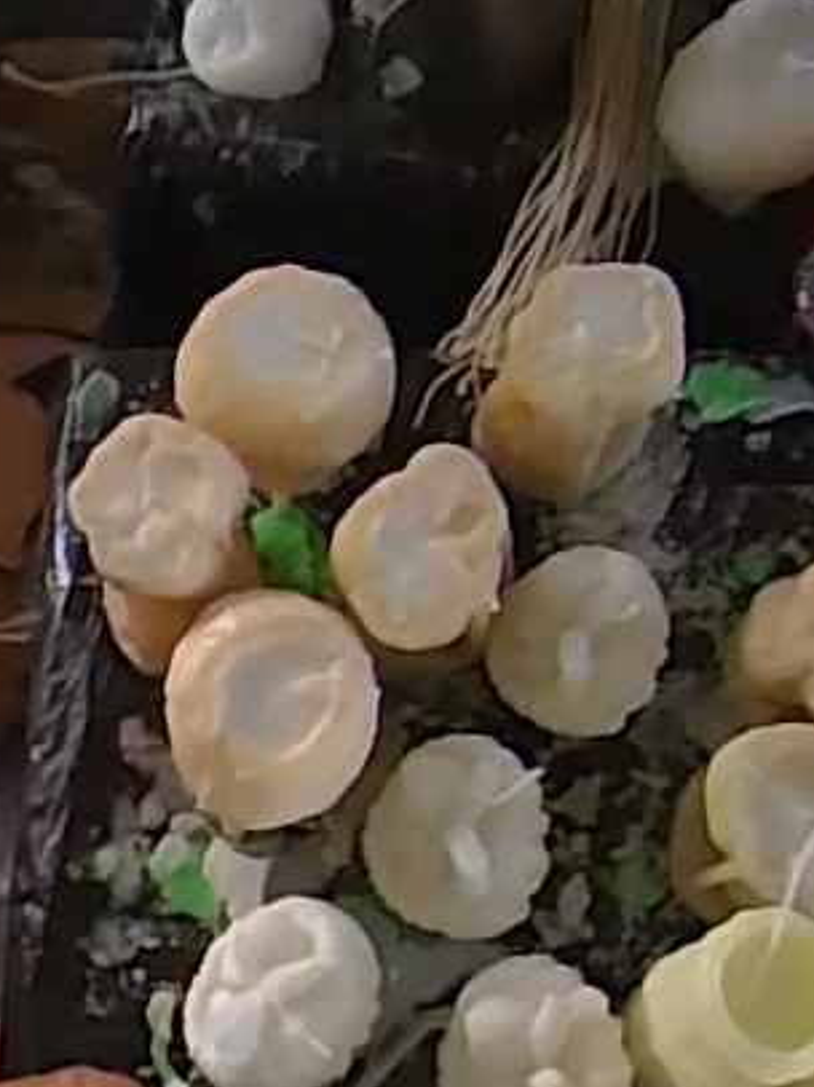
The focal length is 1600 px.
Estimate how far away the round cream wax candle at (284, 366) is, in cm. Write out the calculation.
Edge pixels: (210, 298), (371, 446)
Real size ≈ 8.7 cm
Size in pixels = √((371 − 210)² + (446 − 298)²) = 219 px
Distance from the camera = focal length × real size / size in pixels = 1600 × 8.7 / 219 = 63.6 cm
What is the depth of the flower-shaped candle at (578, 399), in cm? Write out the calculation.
Edge pixels: (656, 268), (508, 487)
Real size ≈ 10.5 cm
Size in pixels = √((656 − 508)² + (487 − 268)²) = 264 px
Distance from the camera = focal length × real size / size in pixels = 1600 × 10.5 / 264 = 63.6 cm
